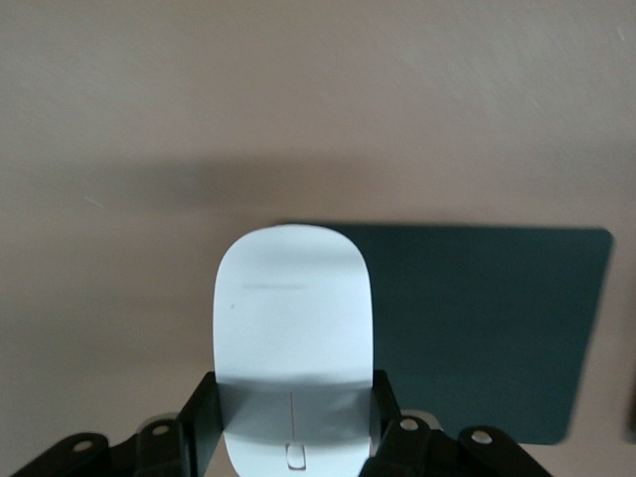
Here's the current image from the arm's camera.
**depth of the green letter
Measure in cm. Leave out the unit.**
Not in this picture.

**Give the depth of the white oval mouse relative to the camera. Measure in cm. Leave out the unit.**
14.8

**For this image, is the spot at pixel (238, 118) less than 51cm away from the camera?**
Yes.

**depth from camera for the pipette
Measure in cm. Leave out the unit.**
No pipette in this image.

